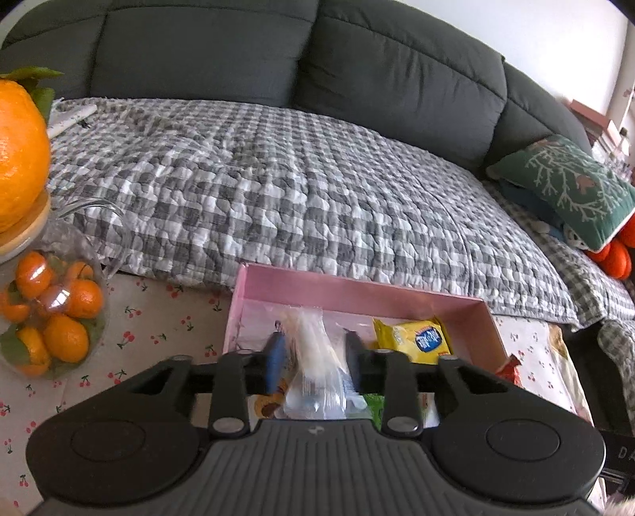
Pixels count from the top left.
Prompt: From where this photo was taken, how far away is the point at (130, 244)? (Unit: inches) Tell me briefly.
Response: 9.2 in or so.

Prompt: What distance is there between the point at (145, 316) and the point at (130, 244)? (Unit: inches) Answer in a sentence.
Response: I'd say 2.7 in.

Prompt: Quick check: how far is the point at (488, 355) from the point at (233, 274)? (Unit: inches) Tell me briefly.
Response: About 10.2 in.

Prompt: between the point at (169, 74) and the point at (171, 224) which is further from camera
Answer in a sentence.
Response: I'd go with the point at (169, 74).

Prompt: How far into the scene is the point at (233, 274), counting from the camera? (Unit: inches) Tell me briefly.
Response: Estimated at 10.0 in.

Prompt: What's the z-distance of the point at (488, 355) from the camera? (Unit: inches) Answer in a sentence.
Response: It's 9.8 in away.

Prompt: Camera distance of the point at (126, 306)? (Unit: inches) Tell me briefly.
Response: About 9.0 in from the camera.

